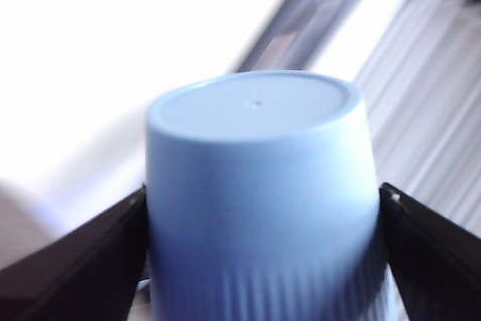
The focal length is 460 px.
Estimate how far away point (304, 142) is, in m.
0.098
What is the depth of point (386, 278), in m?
0.119
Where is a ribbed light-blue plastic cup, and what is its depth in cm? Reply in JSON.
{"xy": [260, 197], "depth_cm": 9.7}
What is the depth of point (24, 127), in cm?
88.2
